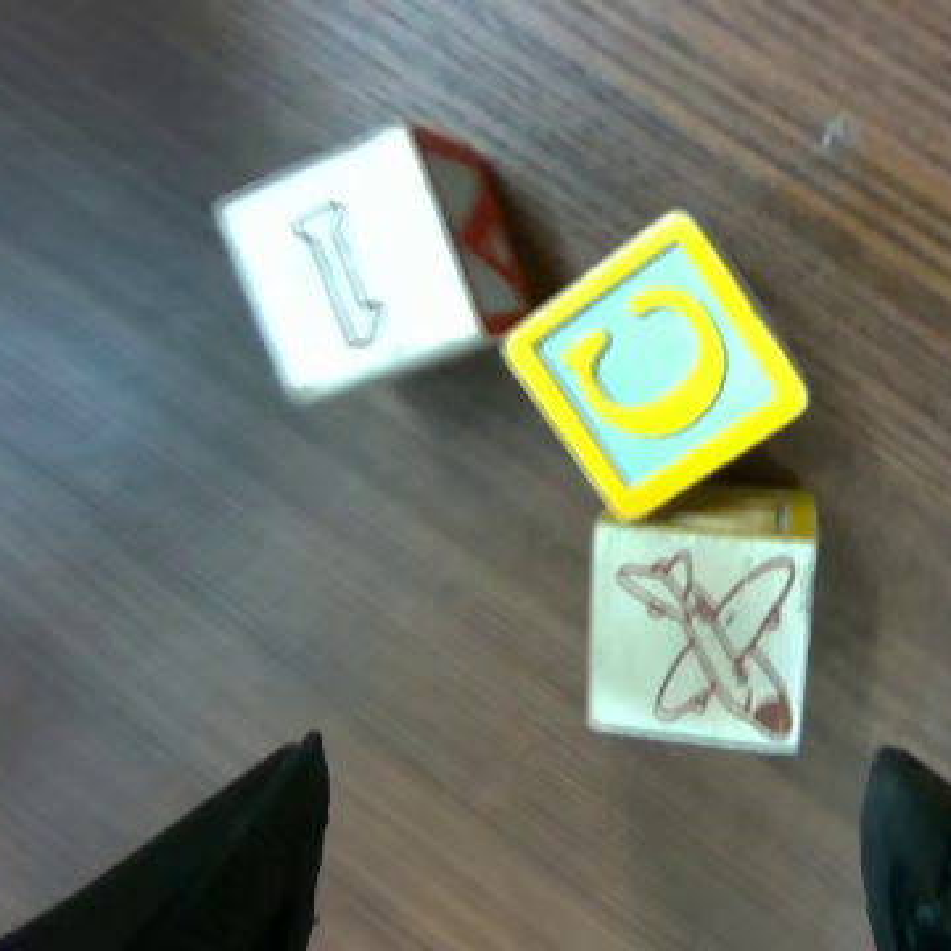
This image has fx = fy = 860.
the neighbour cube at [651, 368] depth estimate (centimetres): 11
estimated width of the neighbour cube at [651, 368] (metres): 0.03
